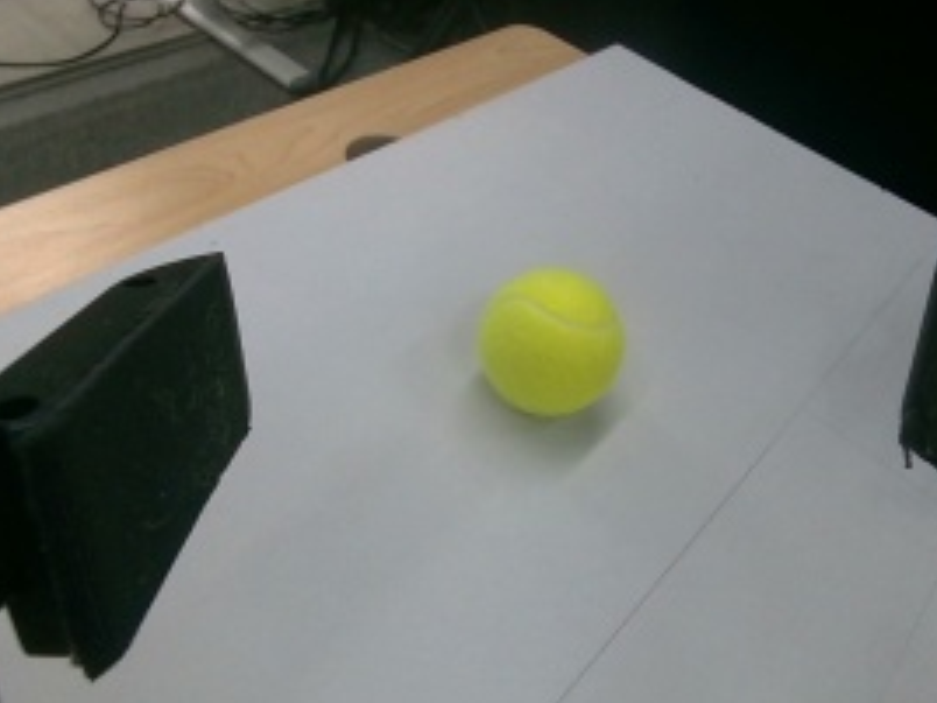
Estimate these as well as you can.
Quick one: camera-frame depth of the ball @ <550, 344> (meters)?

Approximately 0.319 m.

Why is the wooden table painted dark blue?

It isn't; it's light brown wood.

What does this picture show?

A bright yellow tennis ball sits on a white surface on top of a wooden table, with dark gripper fingers at the left and right edges.

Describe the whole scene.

A yellow-green ball with a pale curved seam rests on a white sheet covering most of a light wooden table. Black gripper fingers reach in from the left and right sides. Behind the table, some cables and a metal bar lie near the floor at the upper left, while the upper right is very dark.

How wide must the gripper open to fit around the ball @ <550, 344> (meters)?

Approximately 0.063 m.

